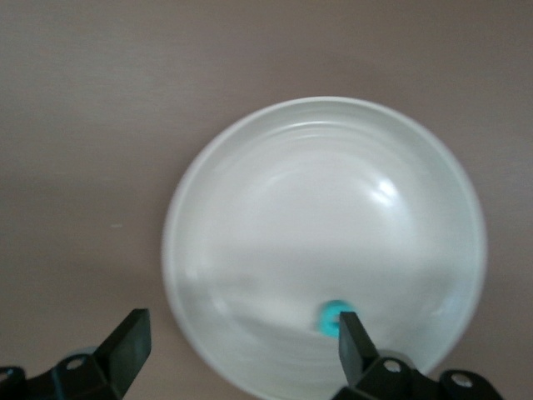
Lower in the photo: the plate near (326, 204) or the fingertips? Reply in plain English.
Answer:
In the photo, the fingertips appear lower than the plate near (326, 204).
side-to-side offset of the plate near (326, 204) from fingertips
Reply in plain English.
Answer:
Just about 5.1 centimeters right.
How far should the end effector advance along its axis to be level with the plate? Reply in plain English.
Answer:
6.0 centimeters ahead.
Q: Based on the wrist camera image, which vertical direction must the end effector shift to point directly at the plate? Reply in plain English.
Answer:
Up, as the camera sees it.
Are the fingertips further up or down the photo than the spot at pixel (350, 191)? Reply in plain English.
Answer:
The fingertips are further down in the photo.
